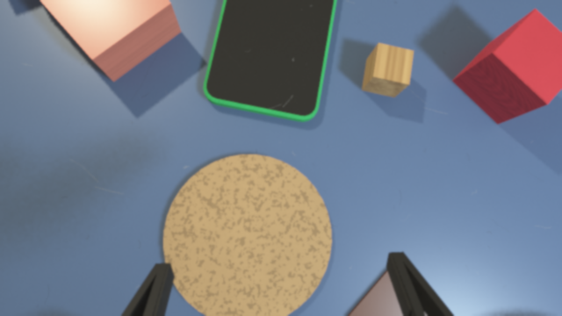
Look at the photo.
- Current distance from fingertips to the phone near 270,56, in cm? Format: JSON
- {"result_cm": 16.0}
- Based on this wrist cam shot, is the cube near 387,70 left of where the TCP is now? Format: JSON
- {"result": false}
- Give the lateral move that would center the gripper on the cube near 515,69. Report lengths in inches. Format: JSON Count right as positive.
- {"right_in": 5.6}
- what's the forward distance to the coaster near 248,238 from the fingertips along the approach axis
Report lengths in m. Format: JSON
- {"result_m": 0.081}
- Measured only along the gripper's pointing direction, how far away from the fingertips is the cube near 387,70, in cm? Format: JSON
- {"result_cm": 14.1}
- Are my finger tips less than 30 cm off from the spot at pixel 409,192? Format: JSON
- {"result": true}
